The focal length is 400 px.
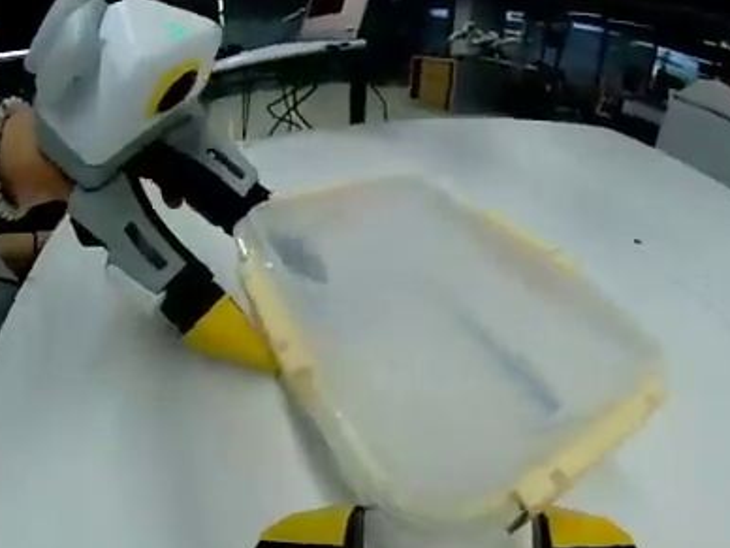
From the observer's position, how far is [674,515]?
0.111m

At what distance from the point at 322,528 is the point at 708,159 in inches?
54.63

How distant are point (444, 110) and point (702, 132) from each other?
13.607 ft

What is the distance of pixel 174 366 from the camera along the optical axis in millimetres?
206

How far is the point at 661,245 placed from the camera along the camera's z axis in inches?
12.58

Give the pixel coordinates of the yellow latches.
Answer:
(582, 443)

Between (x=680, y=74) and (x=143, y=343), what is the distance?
5.290 m

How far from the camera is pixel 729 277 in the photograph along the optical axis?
0.276 m

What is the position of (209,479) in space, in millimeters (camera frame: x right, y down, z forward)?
(-72, 85, 148)

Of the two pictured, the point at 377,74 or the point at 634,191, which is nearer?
the point at 634,191

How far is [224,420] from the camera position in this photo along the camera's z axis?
0.571 ft

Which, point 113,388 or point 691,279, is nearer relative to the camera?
point 113,388

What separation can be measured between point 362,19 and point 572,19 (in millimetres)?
5047

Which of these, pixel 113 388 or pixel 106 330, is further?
pixel 106 330

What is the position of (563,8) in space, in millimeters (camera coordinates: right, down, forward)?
(2305, -3626, 3887)

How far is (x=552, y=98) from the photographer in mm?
4224

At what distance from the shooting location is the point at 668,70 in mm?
3216

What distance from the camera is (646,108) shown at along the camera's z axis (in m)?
3.474
